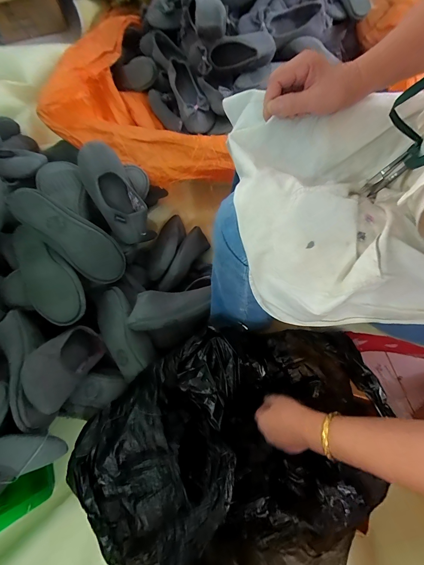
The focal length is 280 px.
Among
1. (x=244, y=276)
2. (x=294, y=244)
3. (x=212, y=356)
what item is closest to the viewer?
(x=294, y=244)

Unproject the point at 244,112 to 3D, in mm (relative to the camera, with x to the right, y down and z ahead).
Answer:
(49, -260, 430)

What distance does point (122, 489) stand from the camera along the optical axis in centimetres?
47.2

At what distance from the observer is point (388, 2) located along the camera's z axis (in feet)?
2.857

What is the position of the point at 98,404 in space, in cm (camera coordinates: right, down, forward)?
(-22.5, 24.3, 56.1)

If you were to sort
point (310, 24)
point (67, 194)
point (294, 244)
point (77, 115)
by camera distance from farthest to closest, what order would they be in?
point (77, 115)
point (310, 24)
point (67, 194)
point (294, 244)

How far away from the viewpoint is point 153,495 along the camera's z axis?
45.9cm

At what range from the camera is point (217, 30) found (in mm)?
730

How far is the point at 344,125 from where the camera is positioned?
398 millimetres

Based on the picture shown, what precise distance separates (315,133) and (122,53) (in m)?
1.022

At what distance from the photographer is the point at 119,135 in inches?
30.70

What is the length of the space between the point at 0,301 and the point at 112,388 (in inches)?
11.57

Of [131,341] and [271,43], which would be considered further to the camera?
[271,43]

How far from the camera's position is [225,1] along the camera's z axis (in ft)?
2.486

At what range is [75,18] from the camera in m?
1.239

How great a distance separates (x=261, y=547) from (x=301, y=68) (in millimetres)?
681

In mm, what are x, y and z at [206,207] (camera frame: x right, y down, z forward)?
(-18, -235, 887)

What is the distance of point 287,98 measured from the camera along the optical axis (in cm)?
36.1

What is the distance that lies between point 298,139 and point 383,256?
0.203 meters

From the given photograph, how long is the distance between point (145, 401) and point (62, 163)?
58.2 centimetres

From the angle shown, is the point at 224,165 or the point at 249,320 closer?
the point at 249,320

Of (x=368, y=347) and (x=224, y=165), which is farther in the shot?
(x=224, y=165)

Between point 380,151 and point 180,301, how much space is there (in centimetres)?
41.7
